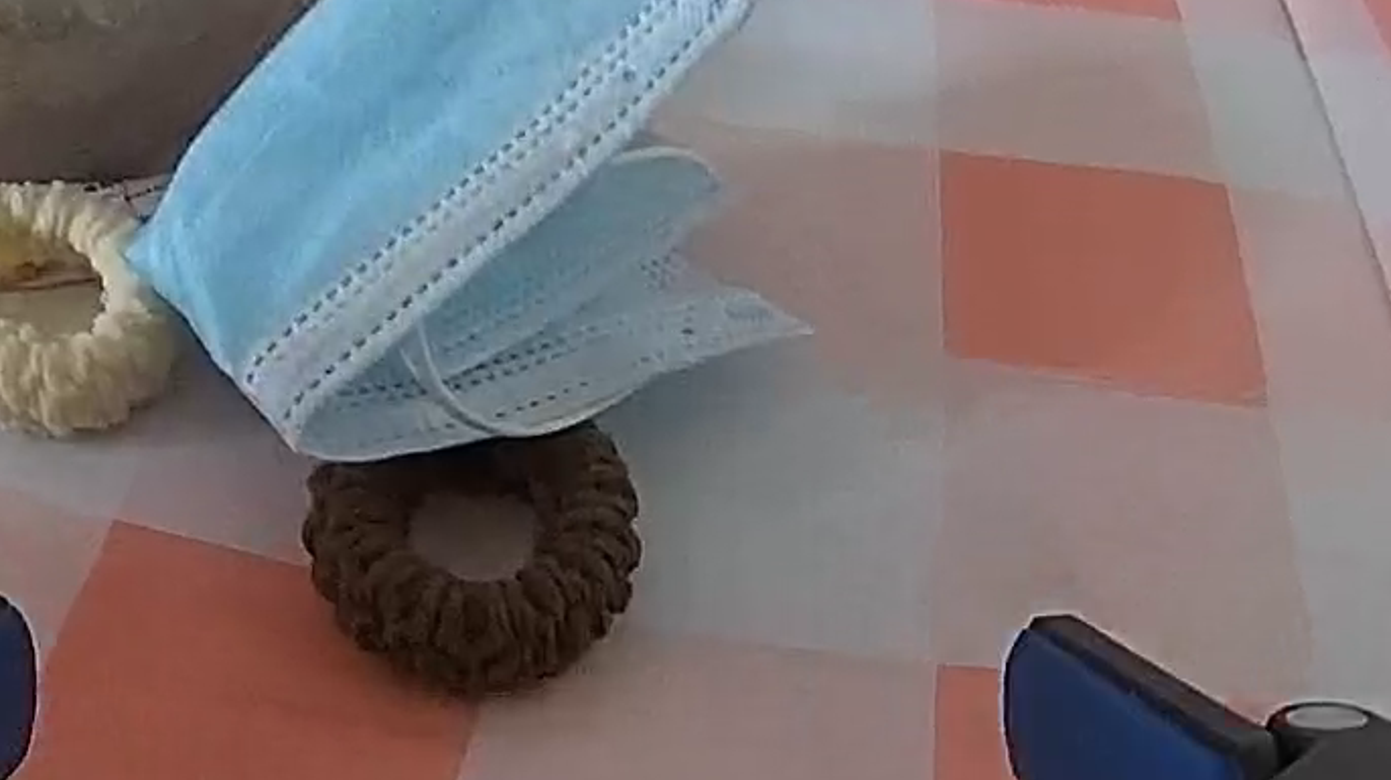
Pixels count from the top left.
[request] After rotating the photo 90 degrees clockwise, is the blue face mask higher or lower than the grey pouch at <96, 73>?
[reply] lower
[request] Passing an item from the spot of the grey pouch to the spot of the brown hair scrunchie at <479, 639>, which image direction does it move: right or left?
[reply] right
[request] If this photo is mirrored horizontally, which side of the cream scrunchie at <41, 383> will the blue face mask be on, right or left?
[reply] left
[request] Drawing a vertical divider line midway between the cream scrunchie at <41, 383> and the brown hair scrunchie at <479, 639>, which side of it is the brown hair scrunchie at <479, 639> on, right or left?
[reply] right
